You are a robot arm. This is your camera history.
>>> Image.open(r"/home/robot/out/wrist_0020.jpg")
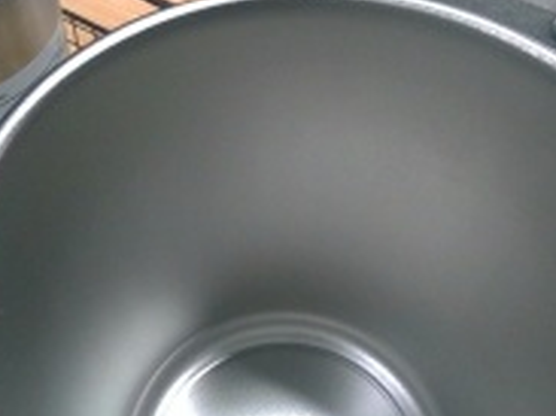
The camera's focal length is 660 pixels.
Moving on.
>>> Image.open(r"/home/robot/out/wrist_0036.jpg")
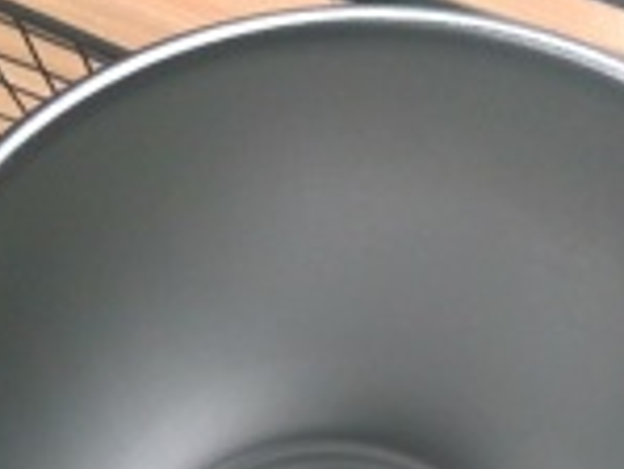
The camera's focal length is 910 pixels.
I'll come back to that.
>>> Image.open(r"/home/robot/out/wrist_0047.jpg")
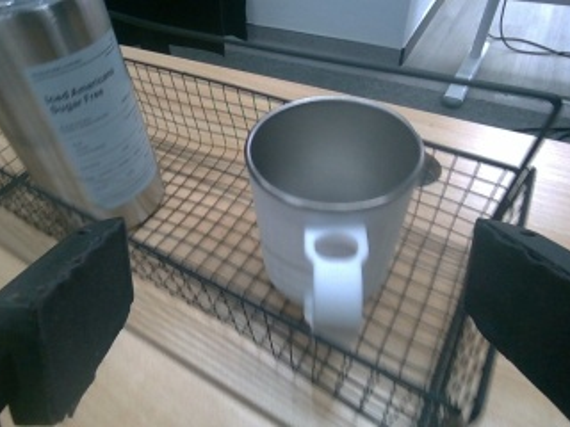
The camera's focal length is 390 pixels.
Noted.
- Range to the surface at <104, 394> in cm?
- 21.4 centimetres.
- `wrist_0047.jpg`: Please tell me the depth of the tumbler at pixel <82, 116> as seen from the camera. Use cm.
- 21.8 centimetres.
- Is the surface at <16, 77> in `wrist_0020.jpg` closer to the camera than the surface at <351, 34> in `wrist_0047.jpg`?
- Yes.
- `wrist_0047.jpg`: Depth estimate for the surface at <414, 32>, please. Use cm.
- 175.0 centimetres.
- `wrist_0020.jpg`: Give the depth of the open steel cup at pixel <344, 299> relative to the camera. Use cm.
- 11.1 centimetres.
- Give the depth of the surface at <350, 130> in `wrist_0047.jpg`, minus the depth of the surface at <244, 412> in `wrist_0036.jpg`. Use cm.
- 12.3 centimetres.
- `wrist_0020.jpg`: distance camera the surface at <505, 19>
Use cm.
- 149.7 centimetres.
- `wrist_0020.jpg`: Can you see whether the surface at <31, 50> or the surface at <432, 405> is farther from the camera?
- The surface at <31, 50>.
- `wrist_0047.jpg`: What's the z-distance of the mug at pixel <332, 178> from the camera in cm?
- 24.7 centimetres.
